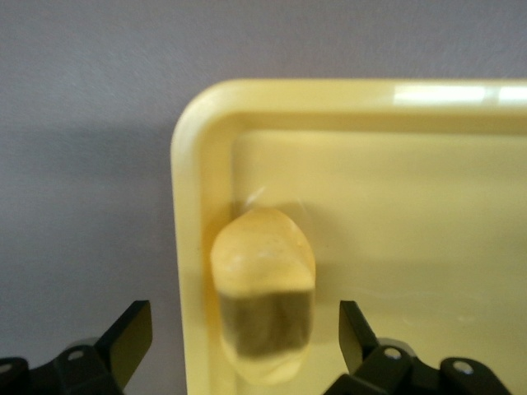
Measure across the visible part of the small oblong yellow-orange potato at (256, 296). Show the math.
Actual size ≈ 5.2 cm
Opposite edges: (220, 302), (313, 289)
Apparent size = √((313 − 220)² + (302 − 289)²) = 94 px
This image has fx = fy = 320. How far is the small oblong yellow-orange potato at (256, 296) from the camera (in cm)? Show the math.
Distance = focal length × actual size ÷ apparent size = 320 × 5.2 ÷ 94 = 17.7 cm
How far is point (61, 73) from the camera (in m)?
0.198
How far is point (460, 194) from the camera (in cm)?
18.3
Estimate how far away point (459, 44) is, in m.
0.164
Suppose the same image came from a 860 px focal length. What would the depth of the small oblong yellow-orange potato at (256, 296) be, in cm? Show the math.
Distance = focal length × actual size ÷ apparent size = 860 × 5.2 ÷ 94 = 47.6 cm
